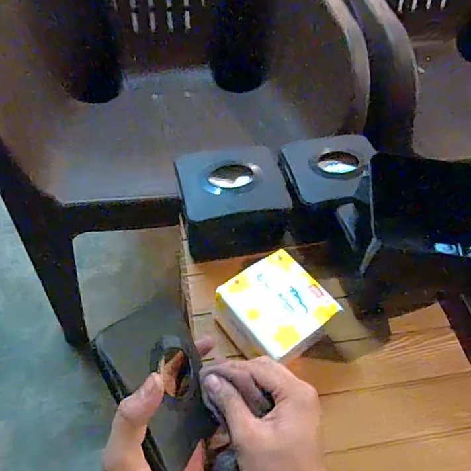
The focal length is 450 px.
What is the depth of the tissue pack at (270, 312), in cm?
48.4
